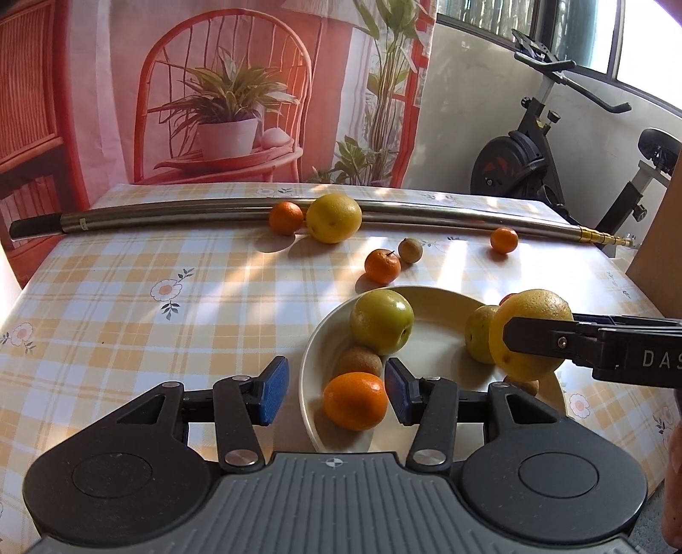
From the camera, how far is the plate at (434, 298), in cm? 26.5 centimeters
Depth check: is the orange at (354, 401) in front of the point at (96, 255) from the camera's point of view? Yes
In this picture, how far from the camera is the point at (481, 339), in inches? 8.6 inches
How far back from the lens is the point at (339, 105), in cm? 74.6 centimeters
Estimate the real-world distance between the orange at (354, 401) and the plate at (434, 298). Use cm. 13.2 centimeters
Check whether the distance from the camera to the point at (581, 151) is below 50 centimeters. No
